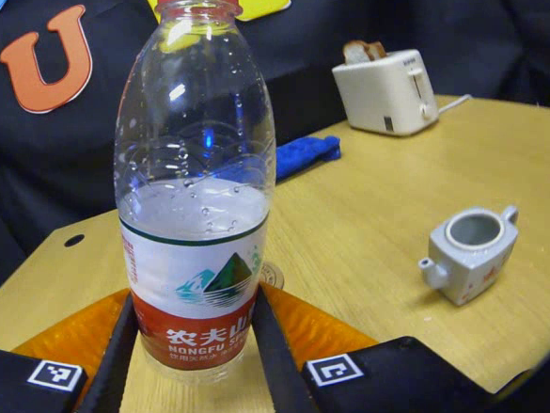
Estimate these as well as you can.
1. What depth does the camera see the surface at (68, 105) at, in inches? Digits only.
21.9
2. is the surface at (408, 91) nearer to camera compared to the surface at (104, 373)
Write 1 for yes and 0 for no.
0
3. Find the depth of the surface at (291, 48). [inches] Digits only.
24.0
4. Depth reading at the surface at (218, 132), in inches? Digits only.
3.3
5. Would you say the surface at (156, 297) is behind the surface at (171, 50), depth-wise, from the camera's view? Write 1 for yes and 0 for no.
1
